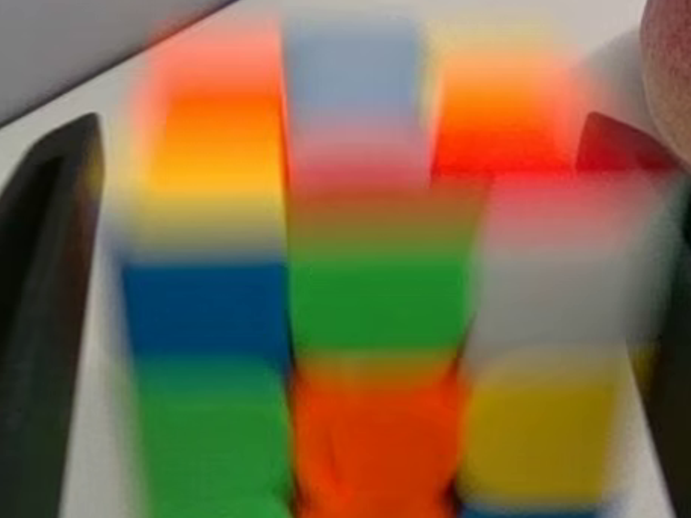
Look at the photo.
**Question:** Measure how far the surface at 105,44 and the surface at 576,94 are from each other.
a) 49.8 cm
b) 10.5 cm
c) 108.6 cm
d) 22.8 cm
**Answer:** b)

**Question:** Measure how far the surface at 91,47 and the surface at 117,452 are from each other.
a) 13.1 cm
b) 5.9 cm
c) 4.0 cm
d) 8.8 cm
**Answer:** d)

**Question:** How far away does the surface at 105,44 sit from the point where this was shot?
a) 21.2 cm
b) 10.2 cm
c) 44.2 cm
**Answer:** a)

**Question:** Along the viewing direction, how far away is the surface at 117,452?
a) 29.9 cm
b) 18.6 cm
**Answer:** b)

**Question:** Could you estimate how far the surface at 91,47 is from the camera?
a) 13.5 cm
b) 21.0 cm
c) 51.0 cm
d) 32.8 cm
**Answer:** b)

**Question:** Give the depth of the surface at 635,56 relative to the camera.
a) 11.4 cm
b) 21.9 cm
c) 5.9 cm
**Answer:** b)

